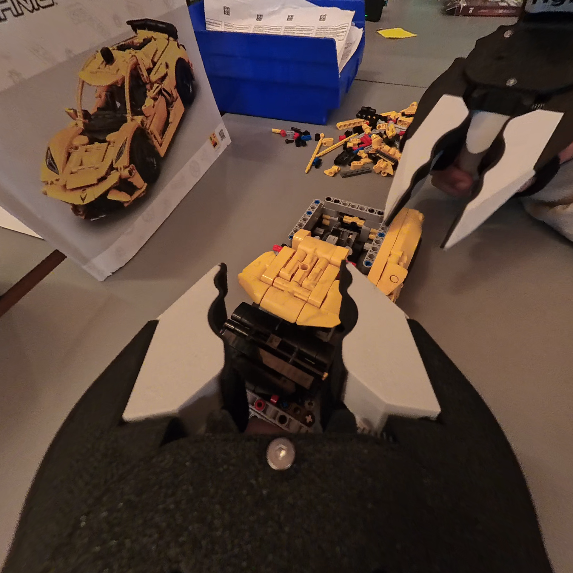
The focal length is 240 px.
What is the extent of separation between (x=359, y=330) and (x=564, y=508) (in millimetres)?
185

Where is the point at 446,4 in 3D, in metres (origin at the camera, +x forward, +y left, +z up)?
(0.758, -0.506, 0.889)

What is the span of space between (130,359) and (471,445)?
9.4cm

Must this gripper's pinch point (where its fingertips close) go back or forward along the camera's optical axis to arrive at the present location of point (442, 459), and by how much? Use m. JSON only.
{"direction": "back", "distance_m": 0.100}

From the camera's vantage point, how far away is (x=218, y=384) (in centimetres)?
6.8

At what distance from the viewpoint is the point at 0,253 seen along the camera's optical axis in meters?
0.259

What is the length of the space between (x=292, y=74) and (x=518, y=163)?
31.9 cm

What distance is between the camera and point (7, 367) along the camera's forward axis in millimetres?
193

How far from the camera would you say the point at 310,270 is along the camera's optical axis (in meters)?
0.152

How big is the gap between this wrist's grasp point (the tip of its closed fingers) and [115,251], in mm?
185

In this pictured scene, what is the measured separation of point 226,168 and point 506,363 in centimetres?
36.5

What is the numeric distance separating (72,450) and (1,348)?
24.3 centimetres

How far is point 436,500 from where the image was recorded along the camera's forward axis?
0.043 m

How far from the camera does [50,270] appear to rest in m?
0.244

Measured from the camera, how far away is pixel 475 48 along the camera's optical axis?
0.569 feet

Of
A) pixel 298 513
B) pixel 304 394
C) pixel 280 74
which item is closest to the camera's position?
pixel 298 513

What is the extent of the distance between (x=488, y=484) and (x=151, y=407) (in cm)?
7.7

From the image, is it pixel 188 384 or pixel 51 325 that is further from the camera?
pixel 51 325

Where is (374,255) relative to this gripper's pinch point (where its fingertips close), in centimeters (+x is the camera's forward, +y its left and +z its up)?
(2.7, -6.6, 0.9)

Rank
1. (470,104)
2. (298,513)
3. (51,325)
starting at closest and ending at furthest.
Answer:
(298,513)
(470,104)
(51,325)

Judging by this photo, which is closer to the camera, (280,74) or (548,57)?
(548,57)

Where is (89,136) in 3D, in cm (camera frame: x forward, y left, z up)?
(19.2, 15.7, 12.0)

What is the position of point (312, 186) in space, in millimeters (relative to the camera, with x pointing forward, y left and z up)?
(303, -33, 126)

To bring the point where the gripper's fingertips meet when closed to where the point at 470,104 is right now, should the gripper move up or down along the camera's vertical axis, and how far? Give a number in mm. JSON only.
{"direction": "up", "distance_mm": 118}

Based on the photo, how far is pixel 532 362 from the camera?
0.601ft

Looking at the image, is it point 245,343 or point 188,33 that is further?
point 188,33

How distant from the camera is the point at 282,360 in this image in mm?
140
